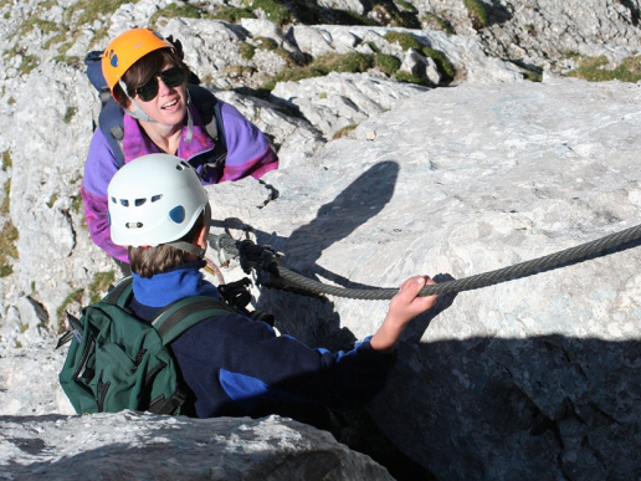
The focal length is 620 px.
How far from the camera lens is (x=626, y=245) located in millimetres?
3531

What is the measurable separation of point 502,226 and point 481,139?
2712 millimetres

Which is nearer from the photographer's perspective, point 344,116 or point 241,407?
point 241,407

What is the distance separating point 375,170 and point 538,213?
2.99 m

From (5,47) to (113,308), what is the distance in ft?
63.8

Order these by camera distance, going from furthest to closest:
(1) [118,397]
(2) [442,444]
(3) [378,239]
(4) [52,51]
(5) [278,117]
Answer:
(4) [52,51], (5) [278,117], (3) [378,239], (2) [442,444], (1) [118,397]

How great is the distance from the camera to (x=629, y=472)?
11.8 feet

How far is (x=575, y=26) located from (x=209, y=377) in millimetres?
19751

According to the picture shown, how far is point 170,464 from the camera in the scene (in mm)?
2253

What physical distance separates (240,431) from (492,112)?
5517 millimetres

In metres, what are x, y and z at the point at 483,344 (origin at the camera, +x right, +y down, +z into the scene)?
(1.01, 0.65, 3.80)

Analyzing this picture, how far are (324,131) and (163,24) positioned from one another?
667cm

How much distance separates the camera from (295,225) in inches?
252

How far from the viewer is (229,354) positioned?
344 centimetres

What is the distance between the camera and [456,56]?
14421 millimetres

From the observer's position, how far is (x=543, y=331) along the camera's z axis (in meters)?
3.61

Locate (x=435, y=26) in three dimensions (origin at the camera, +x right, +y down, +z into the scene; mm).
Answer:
(3484, -6476, 18618)

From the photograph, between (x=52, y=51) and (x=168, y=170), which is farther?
(x=52, y=51)

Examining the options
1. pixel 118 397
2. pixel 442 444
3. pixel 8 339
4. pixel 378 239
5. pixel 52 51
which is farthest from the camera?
pixel 52 51

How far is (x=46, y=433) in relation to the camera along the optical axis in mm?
2732

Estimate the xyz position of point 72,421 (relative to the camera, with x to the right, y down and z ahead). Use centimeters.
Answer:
(-114, 83, 286)

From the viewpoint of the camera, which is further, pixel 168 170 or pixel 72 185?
pixel 72 185

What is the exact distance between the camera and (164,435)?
2.55 metres
